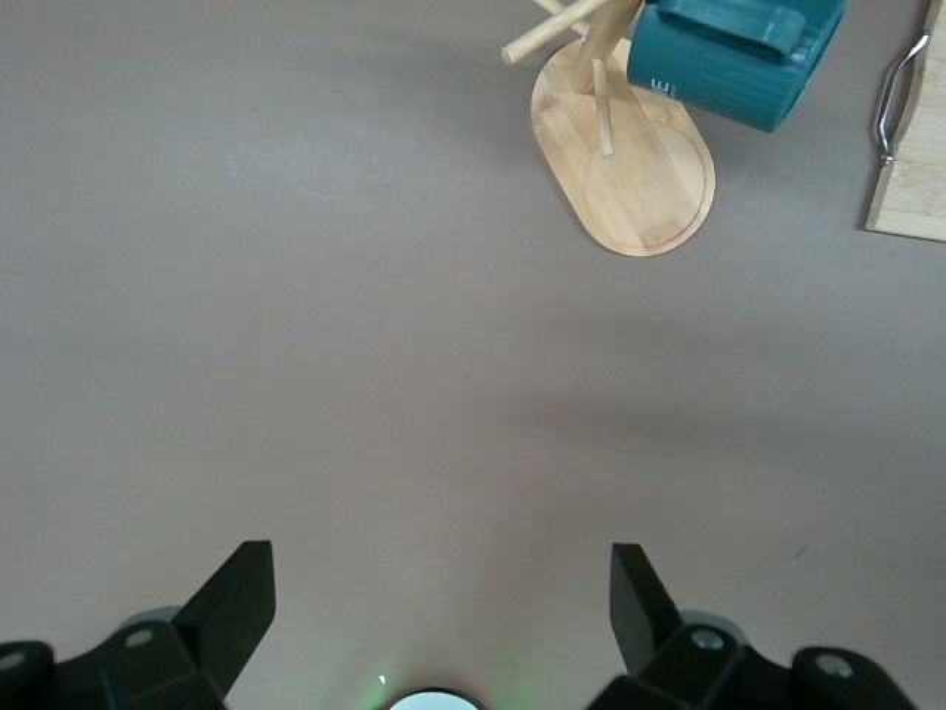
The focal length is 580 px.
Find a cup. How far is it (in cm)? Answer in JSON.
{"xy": [730, 56], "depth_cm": 31.8}
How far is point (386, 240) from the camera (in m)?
0.592
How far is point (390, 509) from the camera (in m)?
0.657
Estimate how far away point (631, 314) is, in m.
0.599
